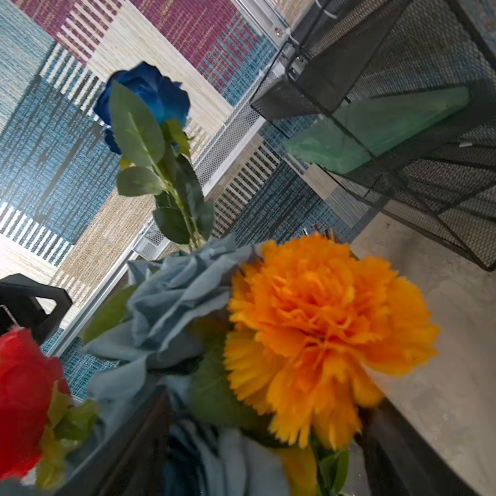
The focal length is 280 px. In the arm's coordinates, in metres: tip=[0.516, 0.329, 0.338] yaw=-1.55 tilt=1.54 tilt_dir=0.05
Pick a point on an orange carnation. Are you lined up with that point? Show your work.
Orange carnation: at (325, 312)
Where the gripper would land if it went straight down: (265, 404)
Offset right in the image ≈ 0.035 m
Offset up in the image ≈ 0.007 m
Image right, in the arm's axes = (cos(yaw), sin(yaw)) = (cos(-1.55), sin(-1.55)) = (0.021, -1.000)
Image up, in the arm's axes = (-sin(yaw), cos(yaw)) = (1.000, 0.021)
Move = offset right × image right + offset up × image up = 0.035 × (0.021, -1.000) + 0.007 × (1.000, 0.021) = (0.008, -0.035) m
Goal = tip + move = (0.516, 0.329) + (0.008, -0.035) = (0.524, 0.294) m
Distance to move = √(0.008² + (-0.035)²) = 0.036 m
Lined up (within 0.02 m)? 0.036 ≥ 0.02, so no
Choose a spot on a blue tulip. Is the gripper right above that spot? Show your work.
Blue tulip: at (162, 94)
Where the gripper would land if it went straight down: (265, 404)
Offset right in the image ≈ 0.002 m
Offset up in the image ≈ 0.184 m
Image right, in the arm's axes = (cos(yaw), sin(yaw)) = (cos(-1.55), sin(-1.55)) = (0.021, -1.000)
Image up, in the arm's axes = (-sin(yaw), cos(yaw)) = (1.000, 0.021)
Move = offset right × image right + offset up × image up = 0.002 × (0.021, -1.000) + 0.184 × (1.000, 0.021) = (0.184, 0.002) m
Goal = tip + move = (0.516, 0.329) + (0.184, 0.002) = (0.700, 0.331) m
Distance to move = √(0.184² + 0.002²) = 0.184 m
Lined up (within 0.02 m)? 0.184 ≥ 0.02, so no
